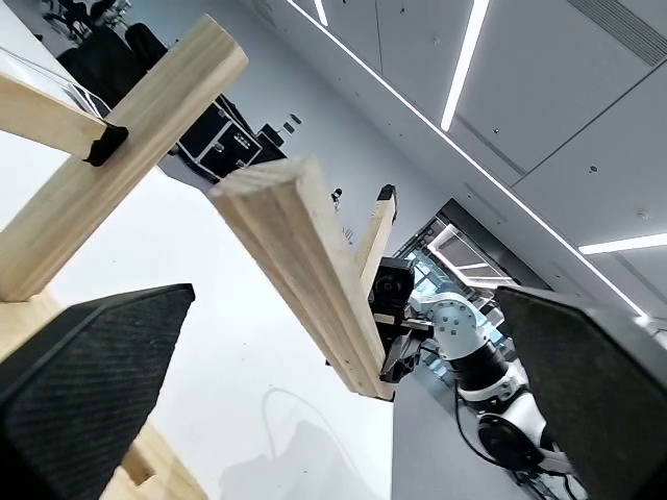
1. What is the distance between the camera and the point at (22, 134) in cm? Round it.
around 15 cm
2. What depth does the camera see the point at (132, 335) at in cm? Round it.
around 6 cm
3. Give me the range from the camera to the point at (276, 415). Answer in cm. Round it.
around 35 cm
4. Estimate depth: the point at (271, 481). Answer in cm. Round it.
around 27 cm
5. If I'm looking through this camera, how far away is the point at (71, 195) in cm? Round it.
around 19 cm
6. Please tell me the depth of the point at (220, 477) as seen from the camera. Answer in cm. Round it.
around 24 cm
